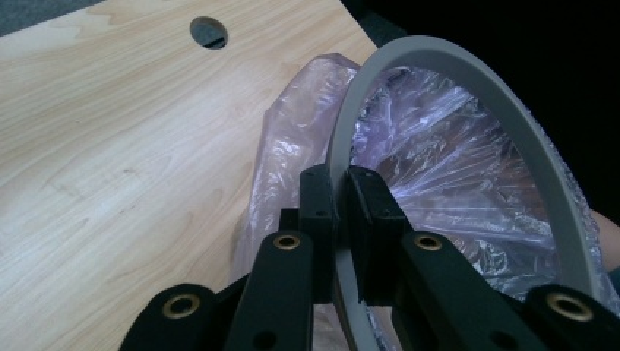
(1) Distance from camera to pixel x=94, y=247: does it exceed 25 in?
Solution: Nope.
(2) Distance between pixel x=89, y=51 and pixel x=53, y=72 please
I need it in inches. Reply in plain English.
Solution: My estimate is 1.7 in.
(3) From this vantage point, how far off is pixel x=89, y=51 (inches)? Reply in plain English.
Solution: That's 13.4 in.
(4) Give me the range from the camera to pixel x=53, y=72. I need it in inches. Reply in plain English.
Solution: 12.6 in.
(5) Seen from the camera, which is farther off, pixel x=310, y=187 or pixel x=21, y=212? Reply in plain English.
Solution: Pixel x=21, y=212, I'd say.
